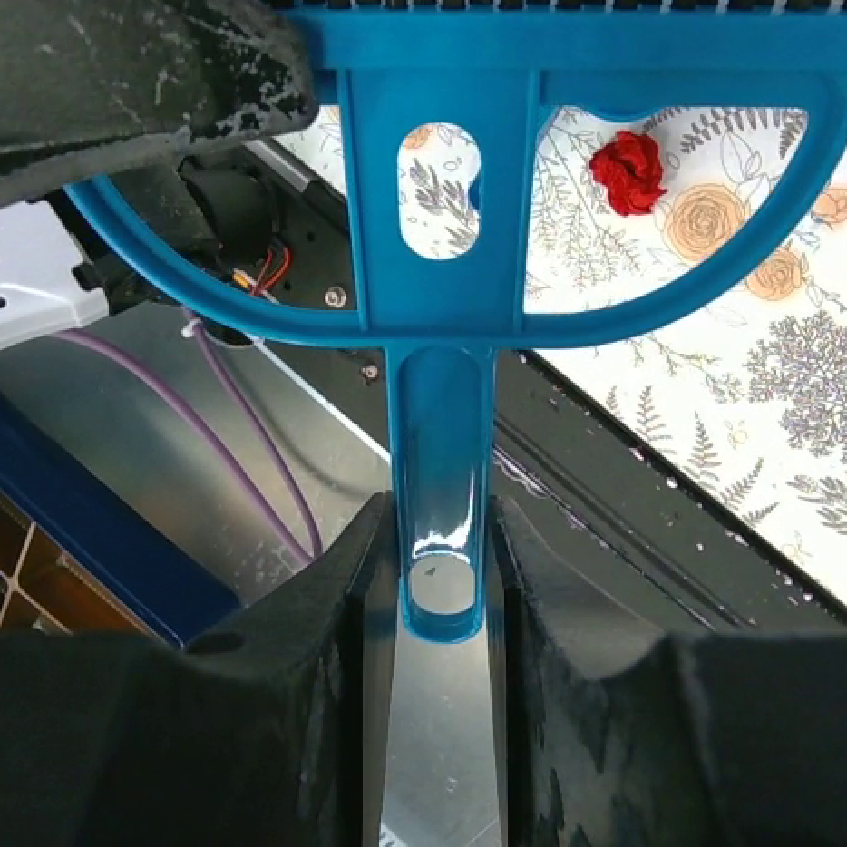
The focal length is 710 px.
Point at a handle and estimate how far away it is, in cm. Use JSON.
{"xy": [441, 389], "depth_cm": 11.9}
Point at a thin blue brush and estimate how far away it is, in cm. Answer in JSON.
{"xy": [468, 62], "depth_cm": 8.5}
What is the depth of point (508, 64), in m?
0.086
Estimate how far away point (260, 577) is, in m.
0.606
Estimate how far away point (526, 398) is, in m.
0.437
